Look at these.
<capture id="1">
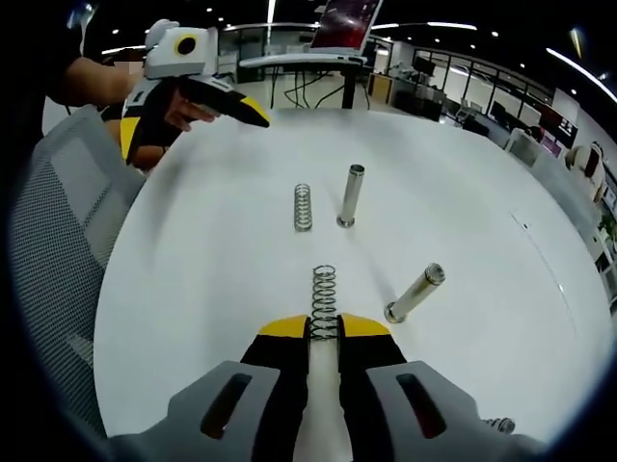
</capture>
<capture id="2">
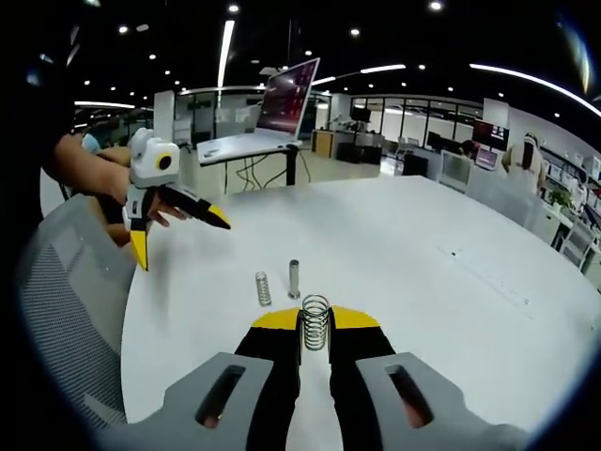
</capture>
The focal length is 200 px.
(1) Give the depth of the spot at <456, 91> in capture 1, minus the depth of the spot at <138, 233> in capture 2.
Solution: 338.6 centimeters.
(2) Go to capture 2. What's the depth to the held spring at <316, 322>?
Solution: 11.1 centimeters.
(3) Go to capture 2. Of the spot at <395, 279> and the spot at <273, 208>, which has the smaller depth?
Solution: The spot at <395, 279>.
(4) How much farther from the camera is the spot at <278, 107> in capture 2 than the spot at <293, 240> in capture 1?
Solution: 37.9 centimeters.
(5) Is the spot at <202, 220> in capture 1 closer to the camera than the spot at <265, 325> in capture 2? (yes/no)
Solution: No.
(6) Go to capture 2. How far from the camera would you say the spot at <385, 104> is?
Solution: 504.0 centimeters.
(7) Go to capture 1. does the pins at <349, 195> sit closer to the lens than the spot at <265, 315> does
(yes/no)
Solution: No.
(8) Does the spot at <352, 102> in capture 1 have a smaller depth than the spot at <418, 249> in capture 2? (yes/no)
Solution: No.
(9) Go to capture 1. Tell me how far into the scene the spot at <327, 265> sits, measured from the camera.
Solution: 15.4 centimeters.
